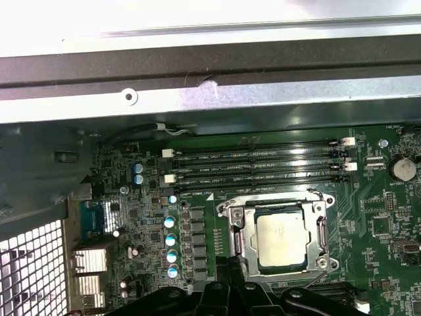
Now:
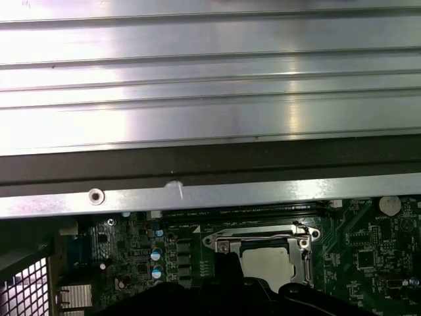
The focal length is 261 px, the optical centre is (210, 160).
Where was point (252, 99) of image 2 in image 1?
hidden
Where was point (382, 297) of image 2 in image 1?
[398, 264]
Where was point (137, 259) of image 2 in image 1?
[150, 228]
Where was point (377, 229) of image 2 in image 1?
[391, 195]
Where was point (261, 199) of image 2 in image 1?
[297, 99]
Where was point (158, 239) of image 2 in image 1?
[171, 208]
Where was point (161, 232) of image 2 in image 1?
[174, 198]
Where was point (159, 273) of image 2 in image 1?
[173, 241]
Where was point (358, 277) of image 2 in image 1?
[374, 244]
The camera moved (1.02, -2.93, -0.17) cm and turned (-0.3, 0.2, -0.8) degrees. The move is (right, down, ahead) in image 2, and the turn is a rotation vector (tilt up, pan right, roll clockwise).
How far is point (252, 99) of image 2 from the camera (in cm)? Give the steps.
In image 1: hidden, so can't triangulate
Depth: about 24.9 cm
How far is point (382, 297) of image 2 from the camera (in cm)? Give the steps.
In image 1: (398, 264)
Lens distortion: small
Without the rotation = (398, 264) rotated by (0.3, -0.2, 0.8) degrees = (395, 265)
Parallax in y = 265 - 297 = -32 px
Pixels from centre = 265 - 160 = 105 px
Depth = (focal length * move down - pixels from centre * move ahead) / parallax = (261 * (-2.93) - 105 * (-0.17)) / (-32) = (-764.73 - (-17.85)) / (-32) = -746.88 / (-32) = 23.3 cm
